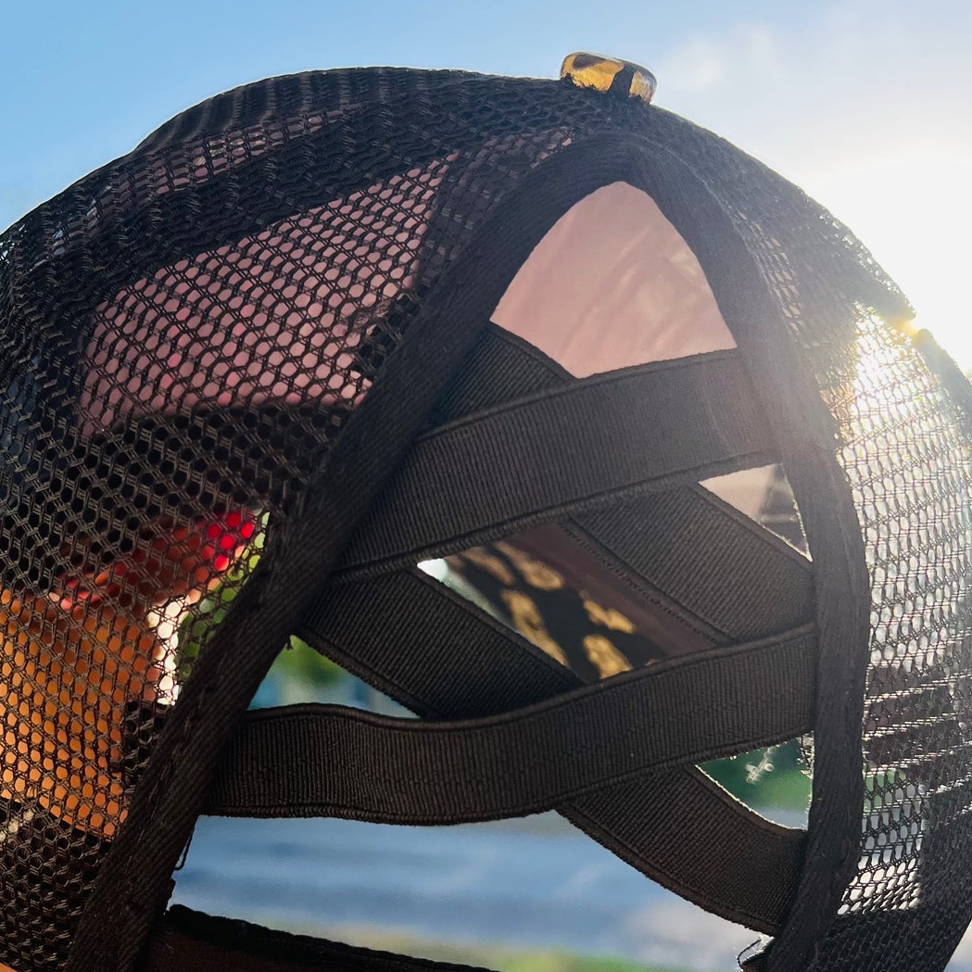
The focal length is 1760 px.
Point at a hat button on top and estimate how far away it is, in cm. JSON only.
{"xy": [608, 74], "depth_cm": 28.4}
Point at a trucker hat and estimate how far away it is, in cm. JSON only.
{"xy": [457, 547], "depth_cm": 24.7}
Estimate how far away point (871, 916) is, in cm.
27.8
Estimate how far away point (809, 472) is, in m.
0.25
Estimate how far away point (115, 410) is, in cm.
25.9
